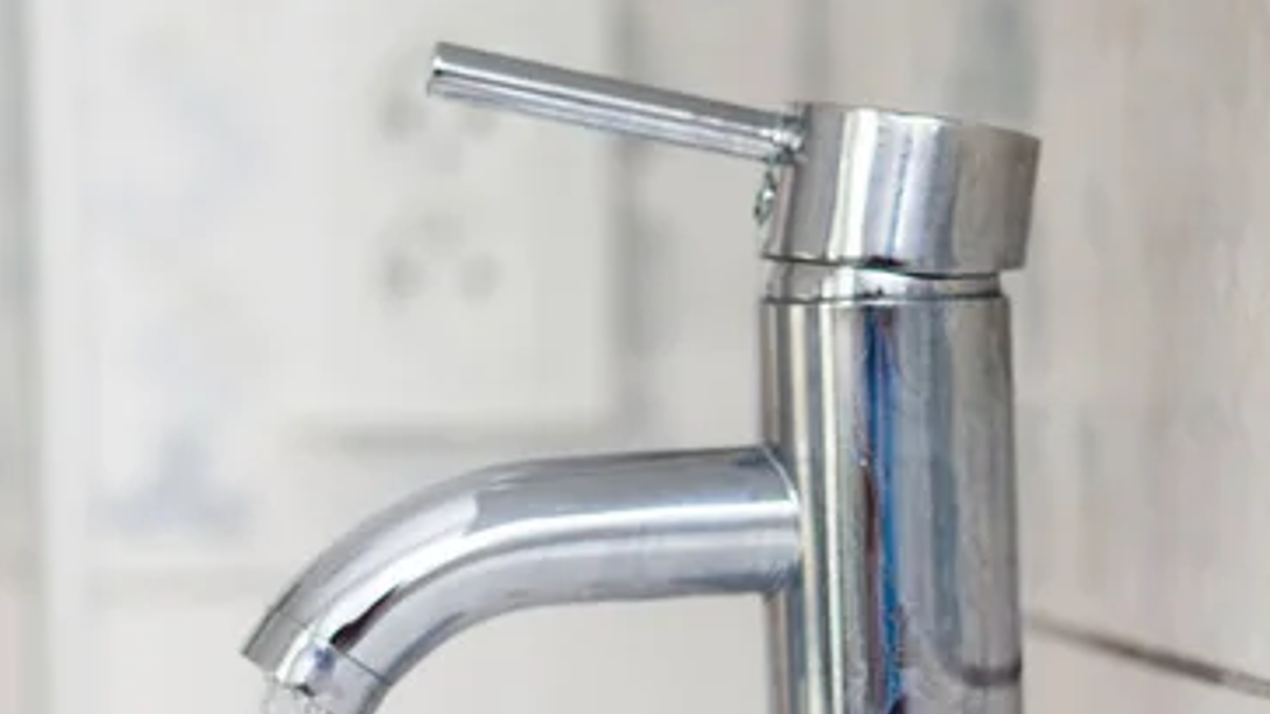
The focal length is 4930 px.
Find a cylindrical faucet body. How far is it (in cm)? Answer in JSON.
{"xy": [897, 705], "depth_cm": 90.3}
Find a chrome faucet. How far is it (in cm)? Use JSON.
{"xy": [823, 572], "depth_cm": 90.3}
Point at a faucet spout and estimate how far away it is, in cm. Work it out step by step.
Location: (526, 561)
Edges: (246, 645), (792, 491)
Apparent span = sqrt((792 - 246)^2 + (645 - 491)^2) = 567 px
Actual span ≈ 10.2 cm
Depth = focal length * actual span / apparent span = 4930 * 10.2 / 567 = 88.7 cm
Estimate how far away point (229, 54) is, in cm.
121.2
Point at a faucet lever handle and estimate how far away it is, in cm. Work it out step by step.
Location: (614, 106)
Edges: (432, 68), (802, 141)
Apparent span = sqrt((802 - 432)^2 + (141 - 68)^2) = 377 px
Actual span ≈ 6.8 cm
Depth = focal length * actual span / apparent span = 4930 * 6.8 / 377 = 88.9 cm
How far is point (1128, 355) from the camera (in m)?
0.971
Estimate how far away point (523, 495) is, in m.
0.887
